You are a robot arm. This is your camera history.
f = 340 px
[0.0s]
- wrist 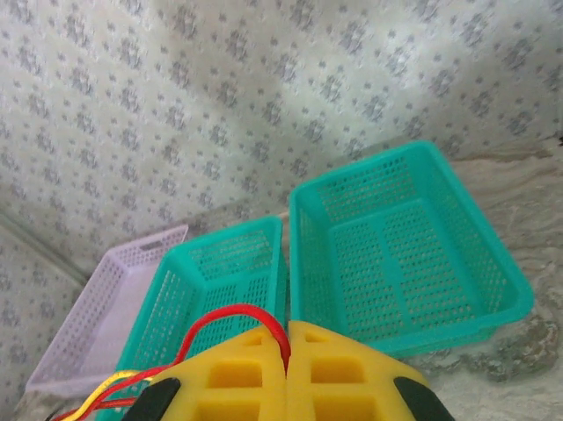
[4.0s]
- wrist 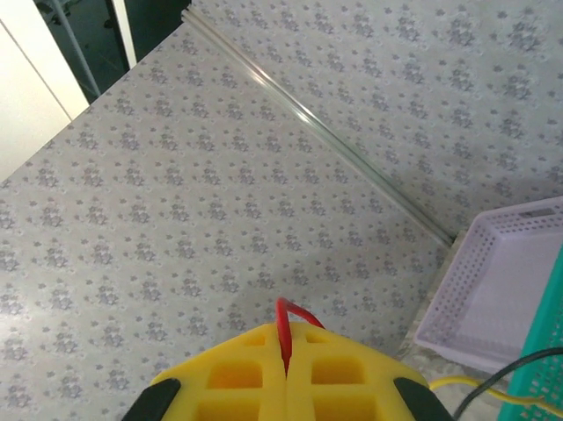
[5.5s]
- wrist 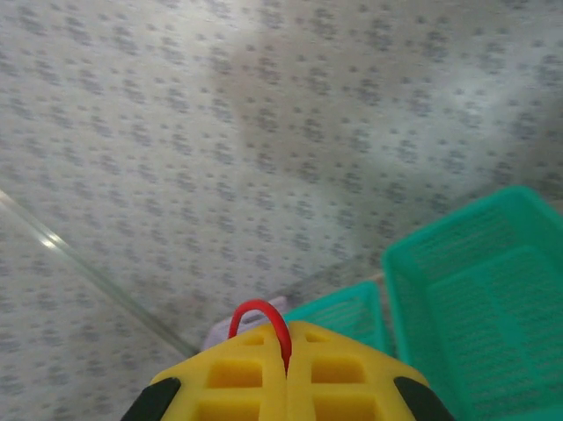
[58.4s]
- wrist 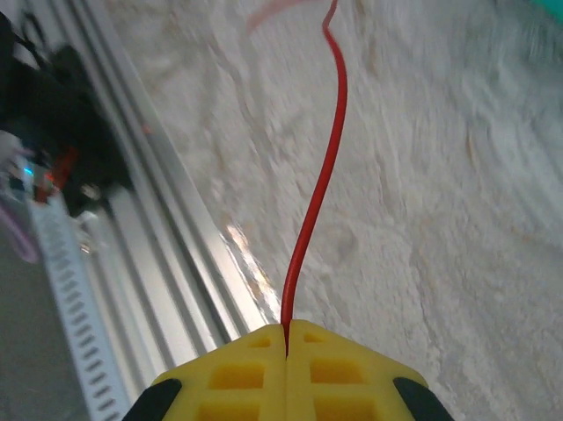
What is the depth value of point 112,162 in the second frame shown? 774 millimetres.
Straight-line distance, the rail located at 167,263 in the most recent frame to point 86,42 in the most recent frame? 276 millimetres.
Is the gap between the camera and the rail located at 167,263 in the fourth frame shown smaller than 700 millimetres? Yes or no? Yes.
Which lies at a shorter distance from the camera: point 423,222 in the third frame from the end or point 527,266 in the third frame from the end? Point 527,266 in the third frame from the end.
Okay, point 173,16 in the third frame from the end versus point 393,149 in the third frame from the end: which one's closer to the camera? Point 393,149 in the third frame from the end.
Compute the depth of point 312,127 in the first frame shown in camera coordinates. 645 millimetres.
